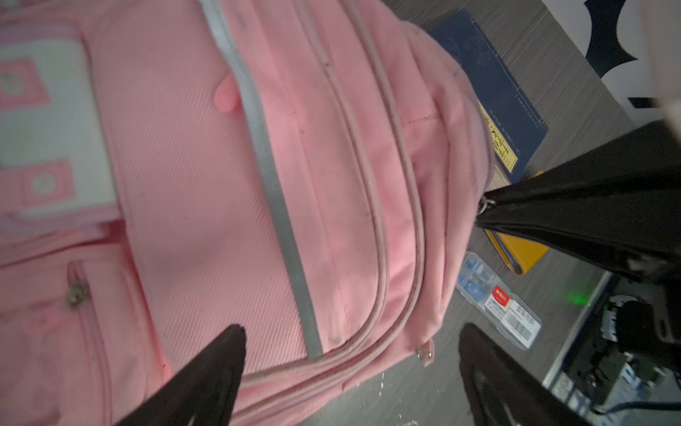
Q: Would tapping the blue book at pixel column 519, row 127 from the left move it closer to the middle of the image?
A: No.
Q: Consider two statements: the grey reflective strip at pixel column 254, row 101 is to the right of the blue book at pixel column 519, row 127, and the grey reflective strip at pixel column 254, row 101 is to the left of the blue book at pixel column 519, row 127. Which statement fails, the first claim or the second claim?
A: The first claim.
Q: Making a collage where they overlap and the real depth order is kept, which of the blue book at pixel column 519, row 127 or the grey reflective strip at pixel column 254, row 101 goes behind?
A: The blue book.
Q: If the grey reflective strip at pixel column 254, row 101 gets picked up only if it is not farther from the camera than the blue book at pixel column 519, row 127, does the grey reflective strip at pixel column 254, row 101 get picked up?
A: Yes.
